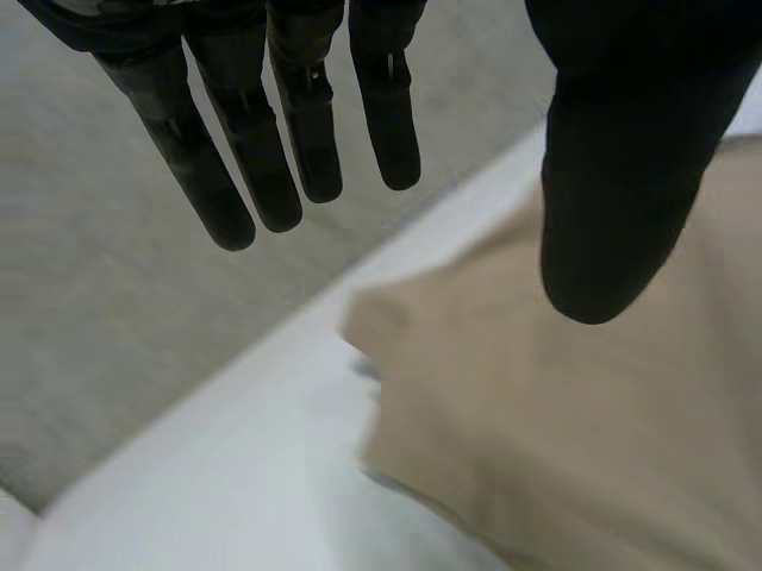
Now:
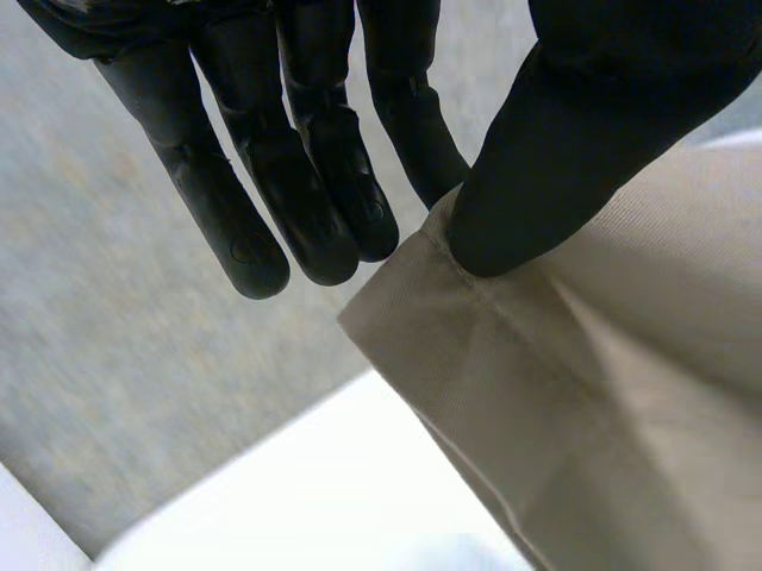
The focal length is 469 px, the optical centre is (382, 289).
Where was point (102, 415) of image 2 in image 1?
[33, 382]
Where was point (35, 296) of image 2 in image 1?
out of view
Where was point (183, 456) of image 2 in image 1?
[119, 413]
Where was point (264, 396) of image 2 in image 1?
[191, 352]
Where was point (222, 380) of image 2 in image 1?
[148, 339]
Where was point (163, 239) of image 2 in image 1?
[77, 211]
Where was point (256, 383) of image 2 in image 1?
[182, 340]
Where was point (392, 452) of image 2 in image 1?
[304, 380]
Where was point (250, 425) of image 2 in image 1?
[180, 379]
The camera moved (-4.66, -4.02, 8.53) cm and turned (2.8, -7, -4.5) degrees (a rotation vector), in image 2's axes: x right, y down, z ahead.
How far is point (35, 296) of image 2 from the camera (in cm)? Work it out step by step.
Match in image 1: out of view, so can't triangulate
Estimated depth ≈ 57.3 cm
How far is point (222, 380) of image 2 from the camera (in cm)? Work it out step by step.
Match in image 1: (148, 339)
Lens distortion: small
Corrected for the turn = (148, 339) rotated by (-2.8, 7, 4.5) degrees = (211, 344)
Parallax in y = 344 − 380 = -36 px
Pixels from centre = 344 − 289 = 55 px
Depth = (focal length × move down − pixels from centre × move ahead) ÷ parallax = (469 × (-4.02) − 55 × 8.53) ÷ (-36) = (-1885.38 − 469.15) ÷ (-36) = -2354.53 ÷ (-36) = 65.4 cm
